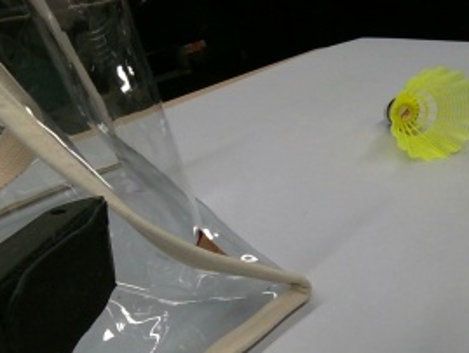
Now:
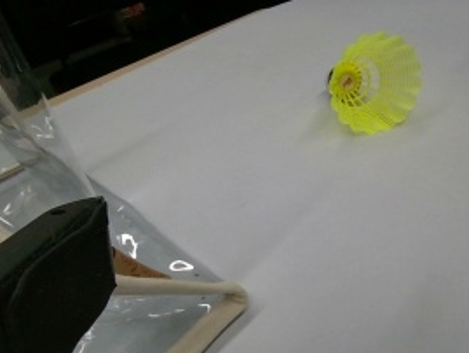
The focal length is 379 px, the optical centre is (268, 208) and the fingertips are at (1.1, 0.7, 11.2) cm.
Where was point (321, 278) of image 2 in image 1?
[379, 279]
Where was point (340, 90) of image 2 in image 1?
[398, 120]
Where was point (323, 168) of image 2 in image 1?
[381, 187]
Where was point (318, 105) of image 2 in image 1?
[376, 132]
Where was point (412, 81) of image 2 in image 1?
out of view
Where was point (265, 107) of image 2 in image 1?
[327, 131]
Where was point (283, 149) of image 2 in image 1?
[343, 168]
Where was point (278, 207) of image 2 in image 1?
[338, 216]
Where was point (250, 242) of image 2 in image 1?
[313, 243]
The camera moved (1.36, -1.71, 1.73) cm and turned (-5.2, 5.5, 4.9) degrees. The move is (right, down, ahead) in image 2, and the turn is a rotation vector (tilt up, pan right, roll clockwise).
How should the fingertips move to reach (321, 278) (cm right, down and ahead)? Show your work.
Same point in image 1: (379, 279)
Lens distortion: small
Corrected for the turn = (379, 279) rotated by (5.2, -5.5, -4.9) degrees = (343, 235)
Parallax in y = 235 - 278 = -43 px
Pixels from centre = 235 - 208 = 27 px
Depth = (focal length × move down - pixels from centre × move ahead) / parallax = (379 × (-1.71) - 27 × 1.73) / (-43) = (-648.09 - 46.71) / (-43) = -694.8 / (-43) = 16.2 cm
Right of the camera = (x - centre x) × depth / focal length = (321 - 268) × 16.2 / 379 = 2.3 cm
Down from the camera = (y - centre y) × depth / focal length = (278 - 208) × 16.2 / 379 = 3.0 cm
From the fingertips = (right, down, depth) - fingertips = (2.3, 3.0, 16.2) - (1.1, 0.7, 11.2) = (1.2, 2.3, 5.0) cm
Would closing now pinch that exact spot? no
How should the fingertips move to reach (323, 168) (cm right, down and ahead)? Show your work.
Same point in image 1: (381, 187)
Lens distortion: small
Corrected for the turn = (381, 187) rotated by (5.2, -5.5, -4.9) degrees = (340, 145)
Parallax in y = 145 - 168 = -23 px
Pixels from centre = 145 - 208 = -63 px
Depth = (focal length × move down - pixels from centre × move ahead) / parallax = (379 × (-1.71) - (-63) × 1.73) / (-23) = (-648.09 - (-108.99)) / (-23) = -539.1 / (-23) = 23.4 cm
Right of the camera = (x - centre x) × depth / focal length = (323 - 268) × 23.4 / 379 = 3.4 cm
Down from the camera = (y - centre y) × depth / focal length = (168 - 208) × 23.4 / 379 = -2.5 cm
From the fingertips = (right, down, depth) - fingertips = (3.4, -2.5, 23.4) - (1.1, 0.7, 11.2) = (2.3, -3.2, 12.2) cm
Would closing now pinch that exact spot? no
